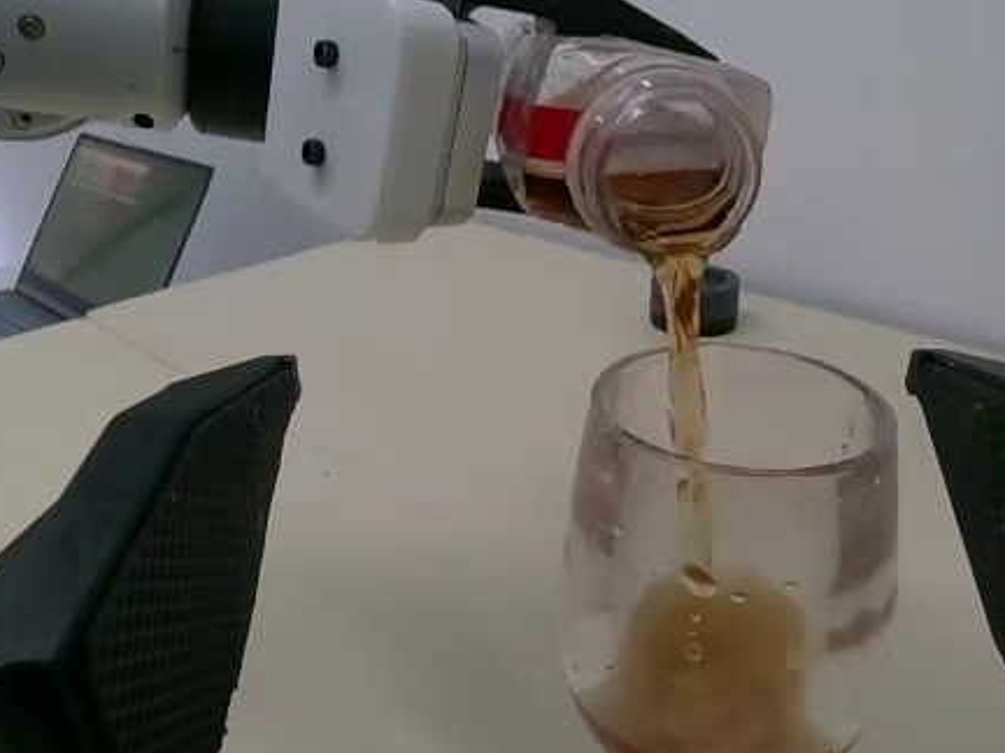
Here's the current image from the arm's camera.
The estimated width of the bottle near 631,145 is 5.2 cm.
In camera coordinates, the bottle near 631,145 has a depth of 16.7 cm.
